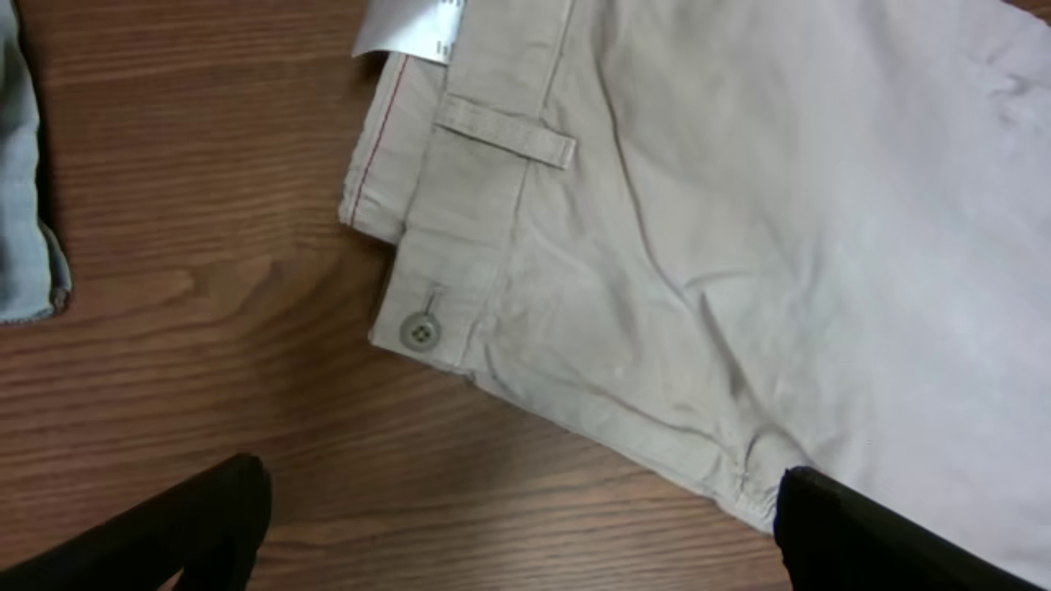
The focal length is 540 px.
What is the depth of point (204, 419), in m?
0.24
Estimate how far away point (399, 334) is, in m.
0.25
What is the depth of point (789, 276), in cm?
26.8
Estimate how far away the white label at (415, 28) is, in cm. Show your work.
Actual span ~ 4.3 cm
Edge pixels: (363, 25), (457, 32)
Span in the image = sqrt((457 - 363)**2 + (32 - 25)**2) = 94 px
Distance = focal length * actual span / span in the image = 540 * 4.3 / 94 = 24.7 cm
